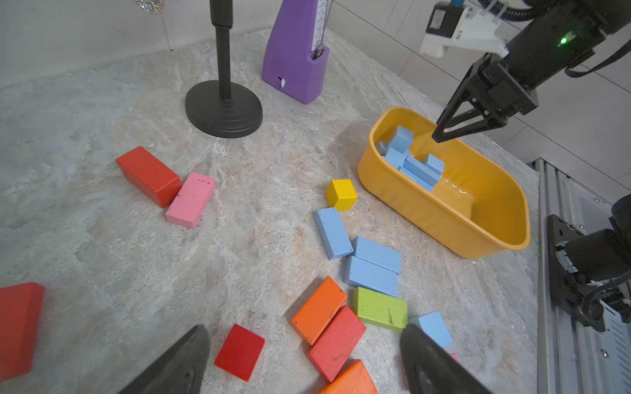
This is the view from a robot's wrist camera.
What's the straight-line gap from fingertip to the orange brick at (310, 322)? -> 4.8 inches
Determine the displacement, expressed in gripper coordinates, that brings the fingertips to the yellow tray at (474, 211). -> right 10.9 inches, down 3.4 inches and forward 10.2 inches
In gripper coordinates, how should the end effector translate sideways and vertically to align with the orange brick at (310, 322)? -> right 0.1 inches and down 3.7 inches
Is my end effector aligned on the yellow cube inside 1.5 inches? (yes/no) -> no
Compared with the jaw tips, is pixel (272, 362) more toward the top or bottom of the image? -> bottom
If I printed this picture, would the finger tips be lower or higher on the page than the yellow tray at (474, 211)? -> lower
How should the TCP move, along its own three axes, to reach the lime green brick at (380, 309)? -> right 2.9 inches, down 4.1 inches and forward 3.7 inches
